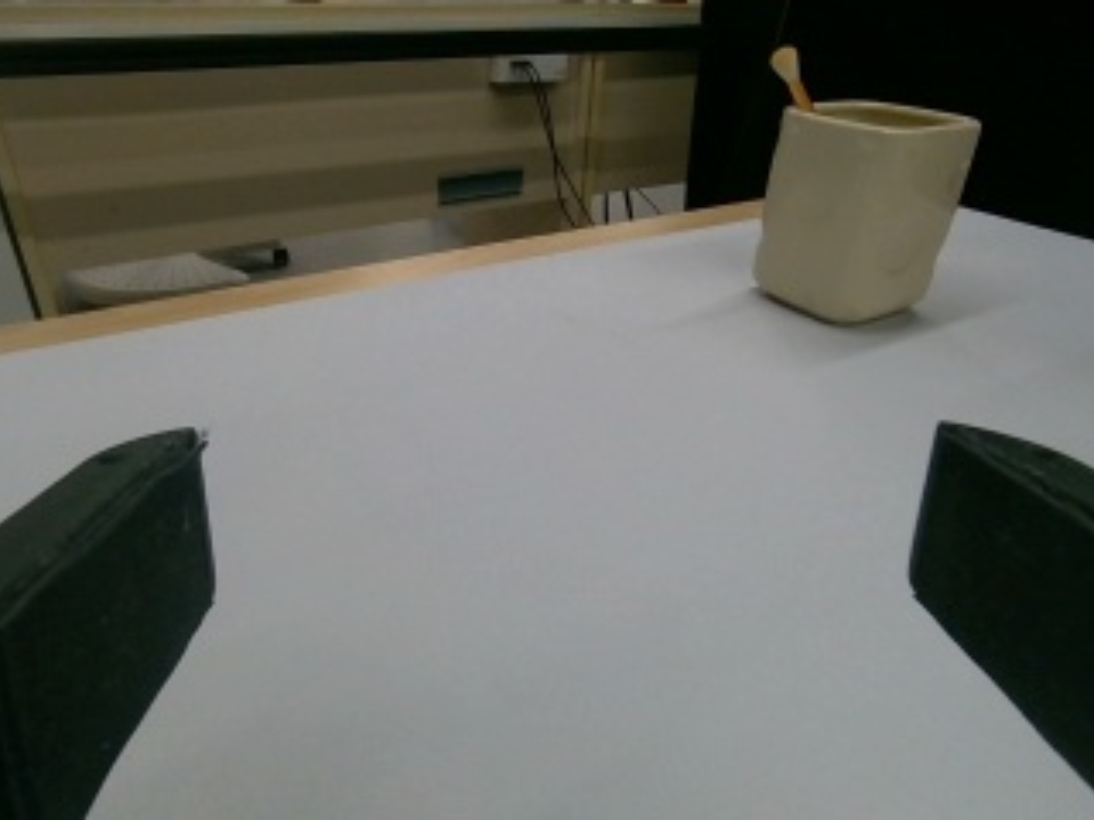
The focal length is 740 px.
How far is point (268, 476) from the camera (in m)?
0.289
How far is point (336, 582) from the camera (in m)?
0.240
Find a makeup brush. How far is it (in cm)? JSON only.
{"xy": [801, 104], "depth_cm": 40.4}
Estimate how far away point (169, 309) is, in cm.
48.2
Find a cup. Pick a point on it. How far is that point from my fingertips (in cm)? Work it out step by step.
Where the fingertips would meet: pixel (546, 459), depth ≈ 11.4 cm
Cup: pixel (873, 158), depth ≈ 37.2 cm
Forward = object depth − fingertip depth = 37.2 − 11.4 = 25.8 cm
Right of the fingertips ≈ 18.7 cm
Down from the fingertips ≈ -13.5 cm
Straight-line distance = √(forward² + right² + down²) = √(25.8² + 18.7² + (-13.5)²) = 34.6 cm
